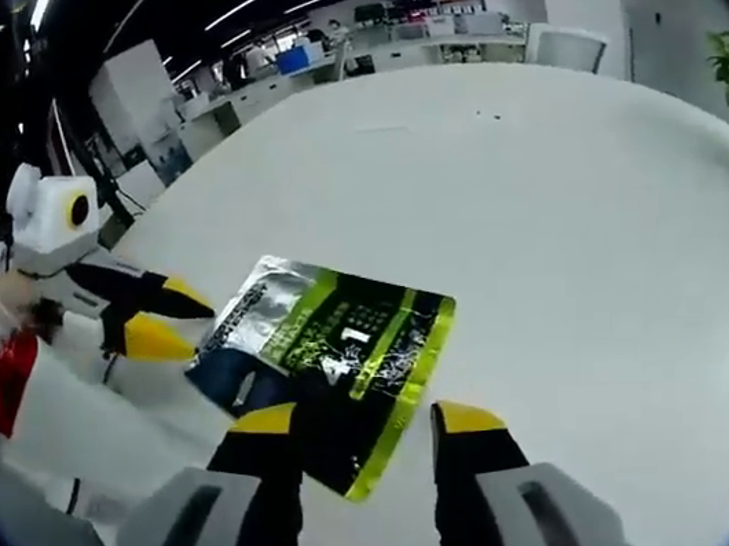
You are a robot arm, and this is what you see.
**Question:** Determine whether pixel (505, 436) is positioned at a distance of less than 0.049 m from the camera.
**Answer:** No

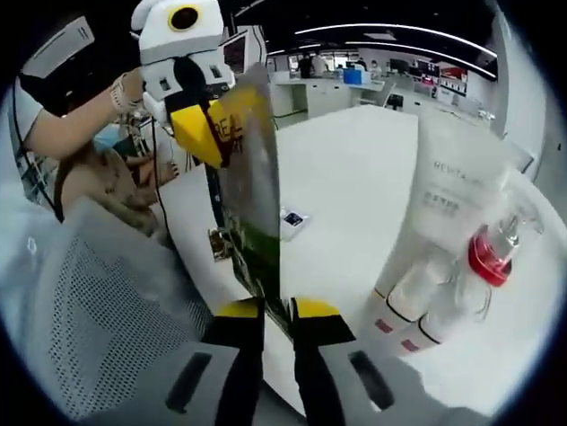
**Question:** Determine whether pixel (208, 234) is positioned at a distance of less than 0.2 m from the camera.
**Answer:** No

